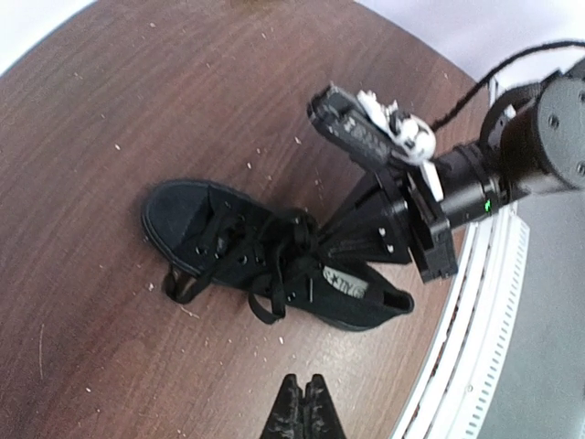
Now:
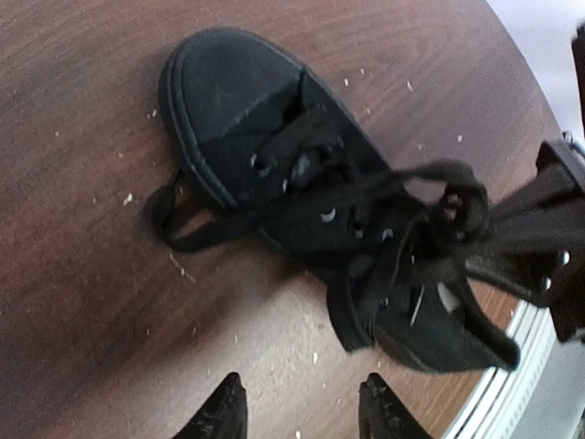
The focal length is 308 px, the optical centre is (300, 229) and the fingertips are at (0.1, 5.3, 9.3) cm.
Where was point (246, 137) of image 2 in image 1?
[190, 240]
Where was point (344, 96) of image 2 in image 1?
[249, 177]
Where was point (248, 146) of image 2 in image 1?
[192, 244]
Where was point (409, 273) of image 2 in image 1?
[287, 273]
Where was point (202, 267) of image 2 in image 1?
[200, 308]
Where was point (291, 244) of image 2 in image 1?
[230, 283]
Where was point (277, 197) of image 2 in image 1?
[215, 262]
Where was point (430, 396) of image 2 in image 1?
[386, 349]
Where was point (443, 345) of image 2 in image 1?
[343, 312]
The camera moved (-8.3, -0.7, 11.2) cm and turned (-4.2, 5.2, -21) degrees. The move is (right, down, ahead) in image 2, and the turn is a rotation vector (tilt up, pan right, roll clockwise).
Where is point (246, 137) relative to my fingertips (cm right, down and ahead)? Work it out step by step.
In image 1: (190, 240)
Lens distortion: too large to triangulate
Depth ~ 11.7 cm
Right of the camera = (x - centre x) * depth / focal length = (246 - 300) * 11.7 / 308 = -2.1 cm
Down from the camera = (y - centre y) * depth / focal length = (137 - 229) * 11.7 / 308 = -3.5 cm
From the fingertips = (right, down, depth) - fingertips = (-2.1, -3.5, 11.7) - (0.1, 5.3, 9.3) = (-2.2, -8.8, 2.4) cm
Between the fingers? no
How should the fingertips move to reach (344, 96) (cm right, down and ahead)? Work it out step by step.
In image 1: (249, 177)
Lens distortion: small
Without the rotation = (249, 177) rotated by (4.2, -5.2, 21) degrees = (246, 132)
Shift in x = 246 - 344 = -98 px
Pixels from centre = 246 - 300 = -54 px
Depth = (focal length * move right - pixels from centre * move ahead) / shift = (308 * (-8.3) - (-54) * 11.2) / (-98) = (-2556.4 - (-604.8)) / (-98) = -1951.6 / (-98) = 19.9 cm
Right of the camera ~ 3.1 cm
Down from the camera ~ -9.2 cm
From the fingertips = (right, down, depth) - fingertips = (3.1, -9.2, 19.9) - (0.1, 5.3, 9.3) = (3.0, -14.5, 10.6) cm
Between the fingers? no
